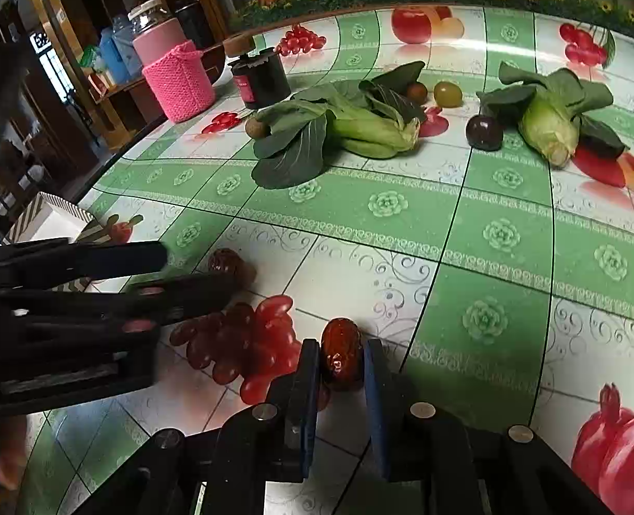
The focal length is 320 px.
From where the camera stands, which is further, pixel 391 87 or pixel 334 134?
pixel 391 87

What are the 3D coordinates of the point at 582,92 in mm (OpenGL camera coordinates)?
(199, 131, -155)

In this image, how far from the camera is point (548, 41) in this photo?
219 millimetres

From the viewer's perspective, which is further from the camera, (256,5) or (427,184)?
(256,5)

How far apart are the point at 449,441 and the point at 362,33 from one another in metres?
0.439

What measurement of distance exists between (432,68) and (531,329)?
0.311m

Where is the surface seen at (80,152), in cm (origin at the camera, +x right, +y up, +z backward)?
(-268.7, 120.5, -273.2)

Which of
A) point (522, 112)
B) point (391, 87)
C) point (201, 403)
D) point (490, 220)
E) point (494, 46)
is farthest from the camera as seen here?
point (494, 46)

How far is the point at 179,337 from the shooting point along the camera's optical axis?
16.0 cm

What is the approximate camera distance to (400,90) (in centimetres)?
23.7

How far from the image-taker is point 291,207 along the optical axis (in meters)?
0.200

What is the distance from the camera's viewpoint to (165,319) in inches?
4.20

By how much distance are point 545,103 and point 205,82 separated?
1.307ft

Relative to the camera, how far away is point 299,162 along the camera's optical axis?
211 millimetres

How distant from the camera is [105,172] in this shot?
1.195 ft

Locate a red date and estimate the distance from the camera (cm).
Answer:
[342,354], 11.1 cm

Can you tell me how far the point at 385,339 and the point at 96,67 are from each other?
6.740 feet

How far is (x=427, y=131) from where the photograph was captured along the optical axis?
0.221m
